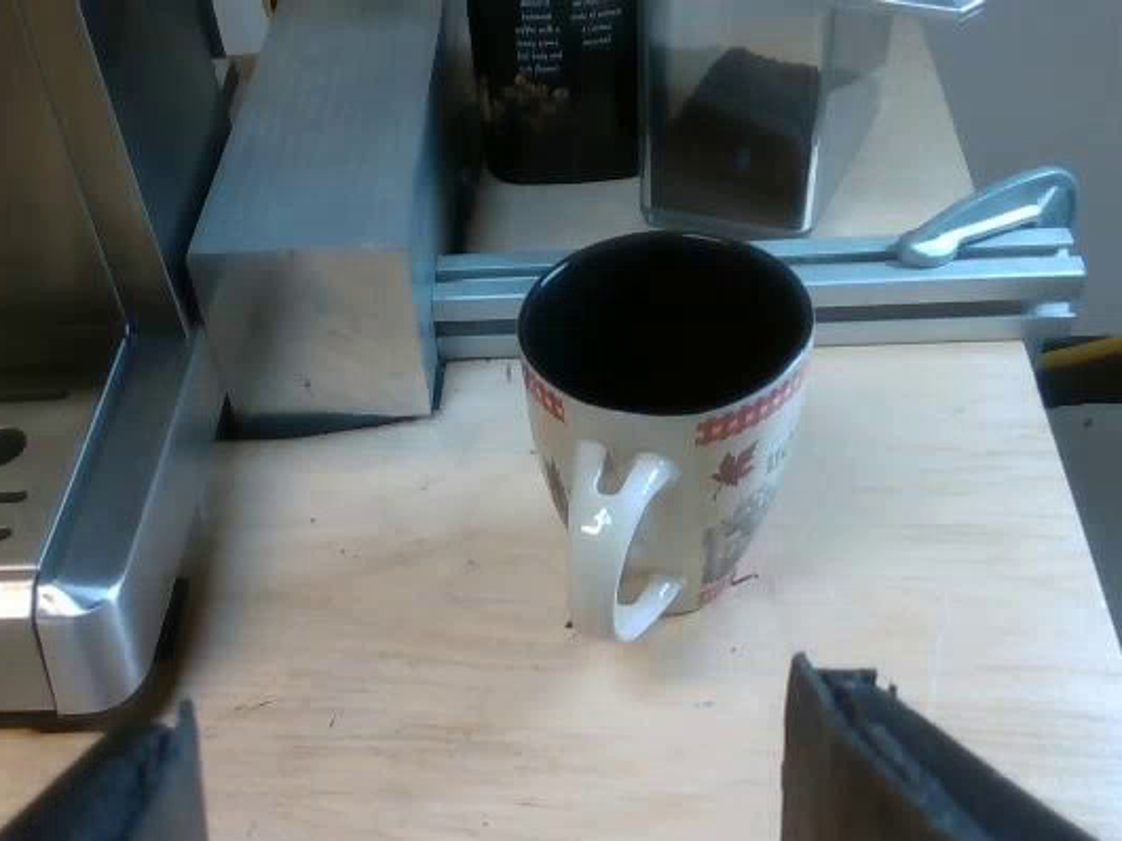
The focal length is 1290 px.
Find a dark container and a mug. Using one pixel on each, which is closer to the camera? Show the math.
Dark container: at (552, 87), depth ≈ 56.2 cm
Mug: at (721, 487), depth ≈ 36.0 cm
Comparison: 36.0 < 56.2
Closer: mug
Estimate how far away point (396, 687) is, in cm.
41.0
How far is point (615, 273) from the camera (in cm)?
39.2
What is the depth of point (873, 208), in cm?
55.7
